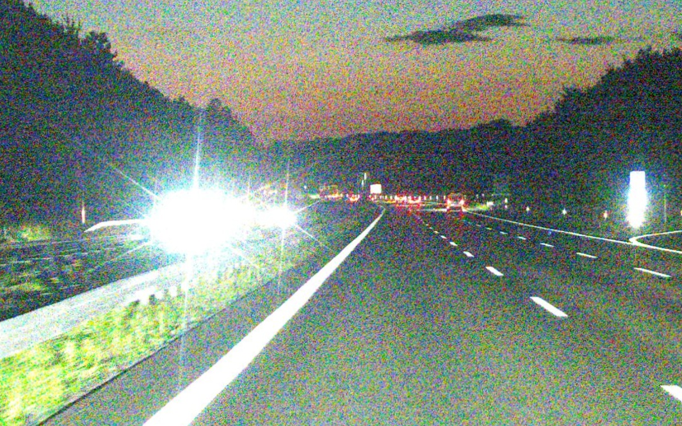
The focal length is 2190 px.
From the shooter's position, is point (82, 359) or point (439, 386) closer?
point (439, 386)

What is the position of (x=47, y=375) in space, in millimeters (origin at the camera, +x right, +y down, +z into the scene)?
(-2322, 1283, 17476)

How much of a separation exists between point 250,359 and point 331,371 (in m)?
1.89

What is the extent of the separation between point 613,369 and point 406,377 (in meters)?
2.50

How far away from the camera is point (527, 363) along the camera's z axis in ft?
70.9

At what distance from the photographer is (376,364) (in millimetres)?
21513

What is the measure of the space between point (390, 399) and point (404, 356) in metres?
4.60

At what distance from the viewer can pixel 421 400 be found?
58.4 feet

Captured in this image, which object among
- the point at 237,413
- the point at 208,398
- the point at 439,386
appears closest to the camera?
the point at 237,413

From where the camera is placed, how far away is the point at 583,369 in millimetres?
21037

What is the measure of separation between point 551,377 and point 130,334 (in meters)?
5.35

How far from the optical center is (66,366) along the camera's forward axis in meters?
18.7

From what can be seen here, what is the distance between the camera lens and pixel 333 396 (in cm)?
1795

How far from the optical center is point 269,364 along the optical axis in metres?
21.1

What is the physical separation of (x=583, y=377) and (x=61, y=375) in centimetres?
509

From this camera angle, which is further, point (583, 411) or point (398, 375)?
point (398, 375)

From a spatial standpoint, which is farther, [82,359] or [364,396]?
[82,359]

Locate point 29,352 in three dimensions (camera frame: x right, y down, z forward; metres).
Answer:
(-2.42, 1.08, 17.12)

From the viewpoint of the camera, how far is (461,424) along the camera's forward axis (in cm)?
1591

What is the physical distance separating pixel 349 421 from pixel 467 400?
6.84ft

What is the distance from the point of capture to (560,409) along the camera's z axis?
17.0 metres

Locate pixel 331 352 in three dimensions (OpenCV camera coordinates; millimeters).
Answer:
(-102, 1475, 23327)

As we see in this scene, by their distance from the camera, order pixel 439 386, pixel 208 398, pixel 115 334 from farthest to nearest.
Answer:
pixel 115 334 > pixel 439 386 > pixel 208 398
